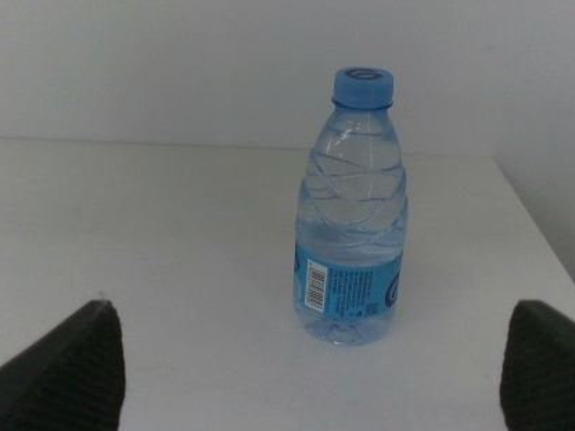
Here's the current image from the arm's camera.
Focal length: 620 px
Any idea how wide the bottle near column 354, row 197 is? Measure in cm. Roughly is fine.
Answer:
Approx. 6 cm
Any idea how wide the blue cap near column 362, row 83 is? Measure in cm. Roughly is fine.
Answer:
Approx. 3 cm
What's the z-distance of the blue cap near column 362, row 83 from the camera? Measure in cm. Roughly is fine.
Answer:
Approx. 33 cm
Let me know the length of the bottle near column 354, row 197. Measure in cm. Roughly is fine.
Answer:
Approx. 16 cm
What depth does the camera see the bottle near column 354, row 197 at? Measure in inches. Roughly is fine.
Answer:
Approx. 14 in
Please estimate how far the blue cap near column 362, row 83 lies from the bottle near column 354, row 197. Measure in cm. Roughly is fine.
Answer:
Approx. 6 cm
